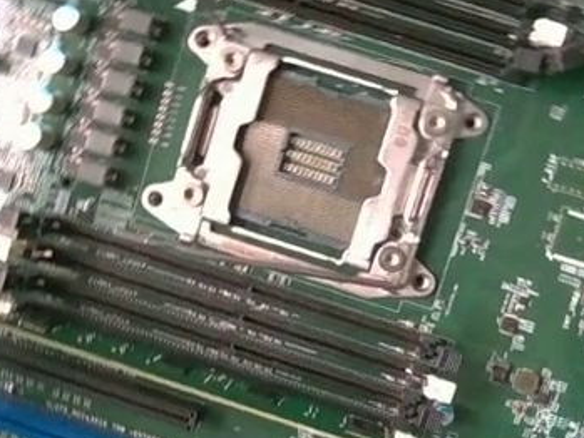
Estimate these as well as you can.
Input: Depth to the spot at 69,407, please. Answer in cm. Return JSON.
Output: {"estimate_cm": 23.3}
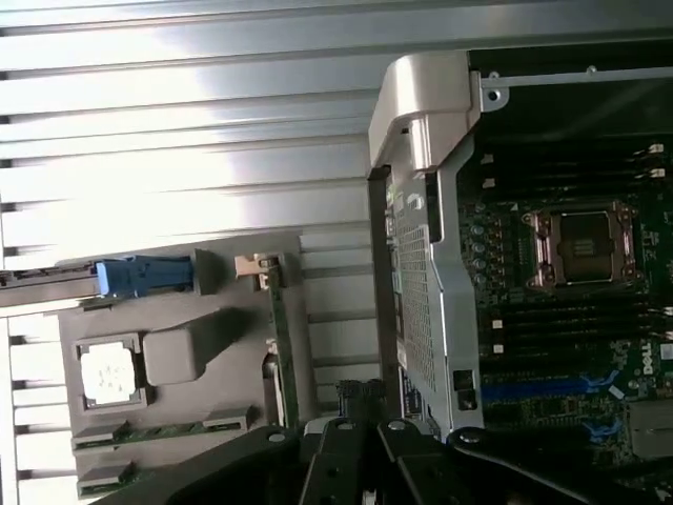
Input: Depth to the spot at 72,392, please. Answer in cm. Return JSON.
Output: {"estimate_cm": 36.1}
